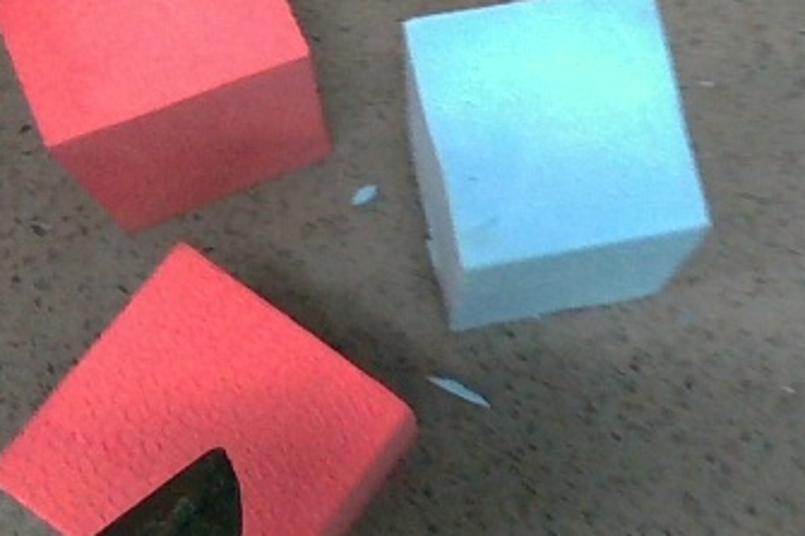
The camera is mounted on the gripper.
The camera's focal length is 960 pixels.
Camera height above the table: 254 millimetres
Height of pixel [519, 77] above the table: 60 millimetres
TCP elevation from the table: 152 millimetres
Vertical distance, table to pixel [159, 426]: 60 millimetres
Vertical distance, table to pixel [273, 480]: 60 millimetres
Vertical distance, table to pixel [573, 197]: 60 millimetres
